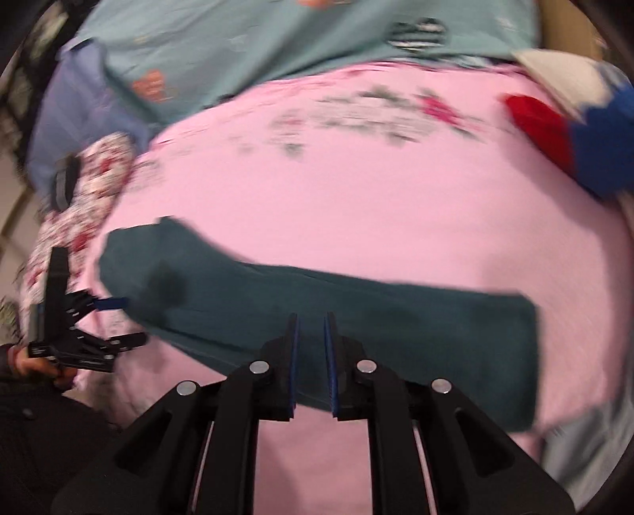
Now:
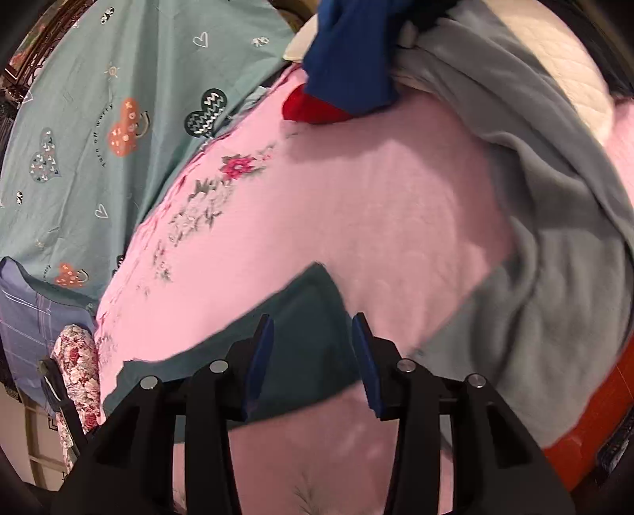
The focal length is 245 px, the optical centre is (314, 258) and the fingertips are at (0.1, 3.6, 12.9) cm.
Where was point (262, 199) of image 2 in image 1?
[470, 166]
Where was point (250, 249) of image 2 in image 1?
[444, 211]
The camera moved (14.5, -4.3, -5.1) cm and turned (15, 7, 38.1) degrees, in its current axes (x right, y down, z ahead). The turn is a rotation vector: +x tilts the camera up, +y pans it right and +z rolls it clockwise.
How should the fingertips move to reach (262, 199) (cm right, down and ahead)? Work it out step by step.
Same point in image 1: (470, 166)
Lens distortion: too large to triangulate
Estimated depth ~ 33.5 cm
Right of the camera ~ -7.3 cm
Down from the camera ~ -8.4 cm
Offset = (right, down, depth) - fingertips = (-7.3, -8.4, 33.5) - (0.1, 3.6, 12.9) = (-7.4, -12.0, 20.6) cm
Between the fingers? no
